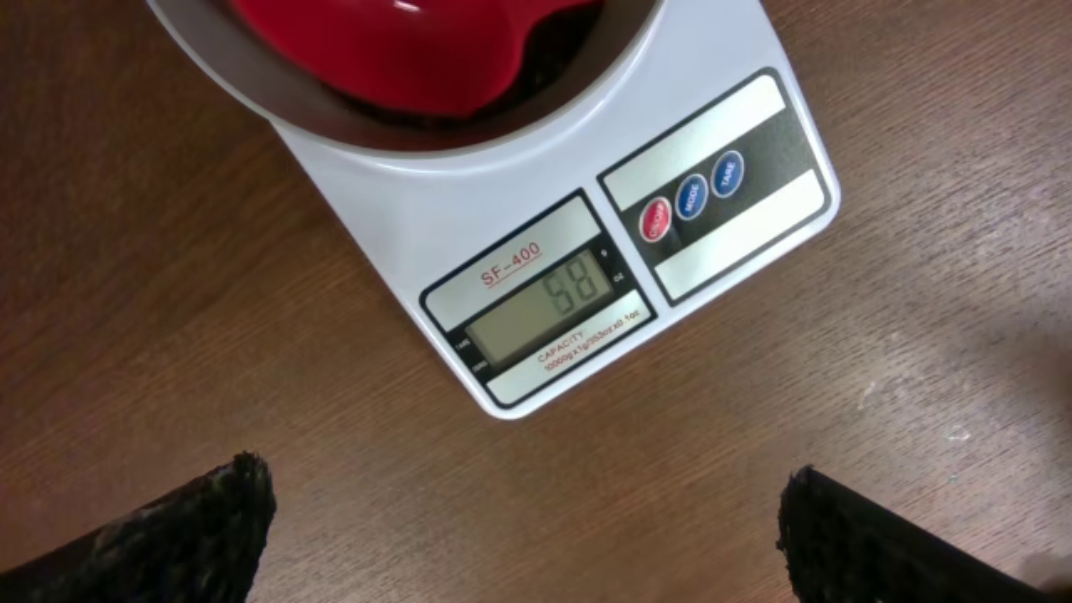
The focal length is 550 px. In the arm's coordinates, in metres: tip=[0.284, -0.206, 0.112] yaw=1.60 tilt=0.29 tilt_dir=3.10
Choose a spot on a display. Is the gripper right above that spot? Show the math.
Display: pixel (553, 302)
Going straight down, the gripper lands at: (528, 346)
Offset right in the image ≈ 0.009 m
Offset up in the image ≈ 0.017 m
Image right, in the arm's axes = (cos(yaw), sin(yaw)) = (cos(1.60), sin(1.60)) = (-0.029, 1.000)
Image up, in the arm's axes = (-sin(yaw), cos(yaw)) = (-1.000, -0.029)
Move = offset right × image right + offset up × image up = 0.009 × (-0.029, 1.000) + 0.017 × (-1.000, -0.029) = (-0.017, 0.009) m
New position = tip + move = (0.284, -0.206) + (-0.017, 0.009) = (0.267, -0.197) m
Length of the move = √((-0.017)² + 0.009²) = 0.019 m
Lined up (within 0.02 m)? 0.019 < 0.02, so yes
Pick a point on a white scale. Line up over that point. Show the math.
White scale: pixel (556, 235)
Going straight down, the gripper lands at: (528, 346)
Offset right in the image ≈ 0.009 m
Offset up in the image ≈ 0.041 m
Image right, in the arm's axes = (cos(yaw), sin(yaw)) = (cos(1.60), sin(1.60)) = (-0.029, 1.000)
Image up, in the arm's axes = (-sin(yaw), cos(yaw)) = (-1.000, -0.029)
Move = offset right × image right + offset up × image up = 0.009 × (-0.029, 1.000) + 0.041 × (-1.000, -0.029) = (-0.041, 0.008) m
New position = tip + move = (0.284, -0.206) + (-0.041, 0.008) = (0.243, -0.198) m
Length of the move = √((-0.041)² + 0.008²) = 0.042 m
Lined up before moving (within 0.02 m)? 0.042 ≥ 0.02, so no
